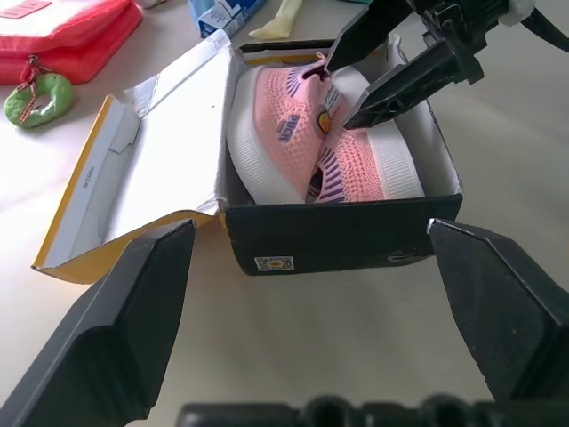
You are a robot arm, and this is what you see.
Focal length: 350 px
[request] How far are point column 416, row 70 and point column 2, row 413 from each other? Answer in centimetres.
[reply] 21 centimetres
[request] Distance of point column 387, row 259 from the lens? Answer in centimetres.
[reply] 21 centimetres
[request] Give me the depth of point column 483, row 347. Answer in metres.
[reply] 0.08 metres
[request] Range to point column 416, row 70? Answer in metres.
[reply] 0.19 metres
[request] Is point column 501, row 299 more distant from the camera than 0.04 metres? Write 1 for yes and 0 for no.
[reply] 1
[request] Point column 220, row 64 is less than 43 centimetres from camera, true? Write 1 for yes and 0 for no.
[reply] 1
